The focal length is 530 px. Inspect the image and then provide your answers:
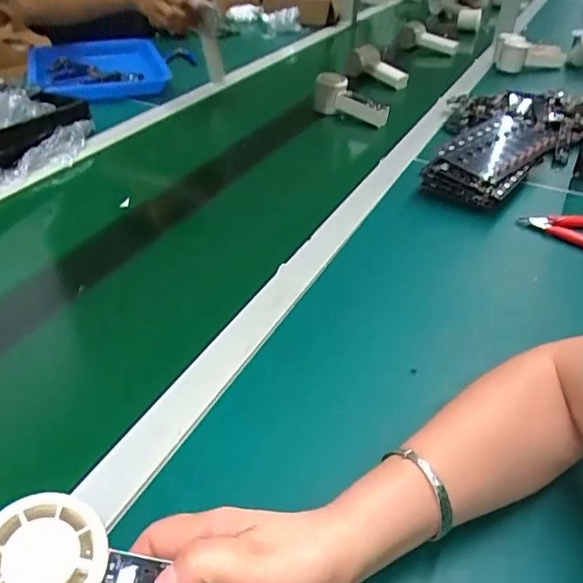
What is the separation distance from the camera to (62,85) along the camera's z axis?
110.4 cm

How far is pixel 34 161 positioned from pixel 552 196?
0.751m

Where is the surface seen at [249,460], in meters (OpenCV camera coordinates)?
(-0.042, 0.170, 0.529)

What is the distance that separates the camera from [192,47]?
3.833 feet

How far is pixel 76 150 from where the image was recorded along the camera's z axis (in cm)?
81.3

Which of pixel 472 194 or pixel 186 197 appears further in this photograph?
pixel 186 197

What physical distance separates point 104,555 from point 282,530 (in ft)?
0.290

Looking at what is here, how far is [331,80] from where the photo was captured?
3.102ft

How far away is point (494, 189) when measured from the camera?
66.7cm

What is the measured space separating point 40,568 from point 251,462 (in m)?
0.302

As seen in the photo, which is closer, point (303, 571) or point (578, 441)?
point (303, 571)

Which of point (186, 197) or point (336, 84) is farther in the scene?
point (186, 197)

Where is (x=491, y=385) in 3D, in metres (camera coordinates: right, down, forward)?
(0.141, 0.066, 0.370)

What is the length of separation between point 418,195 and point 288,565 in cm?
54.4

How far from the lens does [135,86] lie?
1.119 meters

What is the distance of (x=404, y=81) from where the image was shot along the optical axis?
1.147 m

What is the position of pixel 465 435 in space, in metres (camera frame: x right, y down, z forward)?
(0.111, 0.092, 0.336)

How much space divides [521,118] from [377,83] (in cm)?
40.7

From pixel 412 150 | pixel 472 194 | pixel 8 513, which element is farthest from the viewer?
pixel 412 150

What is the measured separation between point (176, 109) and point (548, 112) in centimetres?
83.1

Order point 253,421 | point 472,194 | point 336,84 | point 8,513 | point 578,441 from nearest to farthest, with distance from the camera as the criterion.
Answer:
point 8,513
point 578,441
point 253,421
point 472,194
point 336,84

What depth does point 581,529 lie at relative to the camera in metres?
0.361

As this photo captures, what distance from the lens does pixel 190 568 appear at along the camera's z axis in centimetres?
25.5
